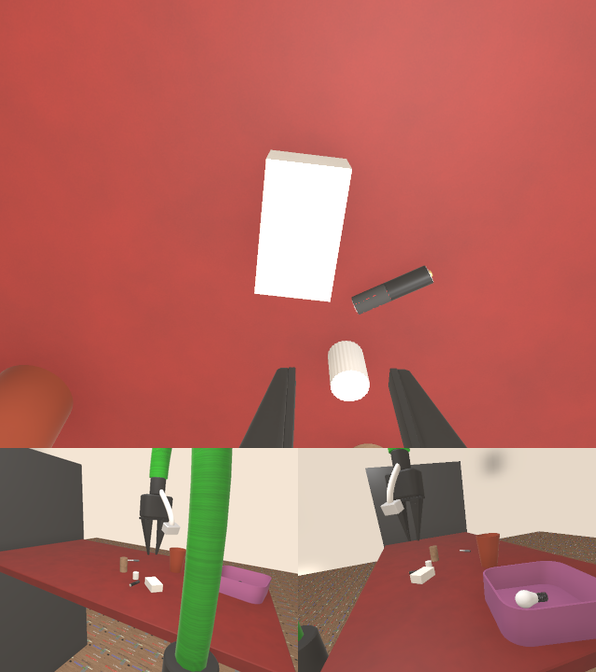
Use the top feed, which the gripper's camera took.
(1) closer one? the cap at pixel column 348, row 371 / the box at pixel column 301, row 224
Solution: The box sits closer.
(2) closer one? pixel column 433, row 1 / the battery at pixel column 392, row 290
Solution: Pixel column 433, row 1 sits closer.
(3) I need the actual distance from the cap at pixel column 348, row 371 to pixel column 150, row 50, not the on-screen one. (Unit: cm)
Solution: Around 19 centimeters.
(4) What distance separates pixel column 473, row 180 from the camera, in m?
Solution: Roughly 0.19 meters.
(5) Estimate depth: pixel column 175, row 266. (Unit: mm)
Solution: Pixel column 175, row 266 sits about 214 millimeters away.
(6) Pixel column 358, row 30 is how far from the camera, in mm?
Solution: I'd estimate 172 millimeters.
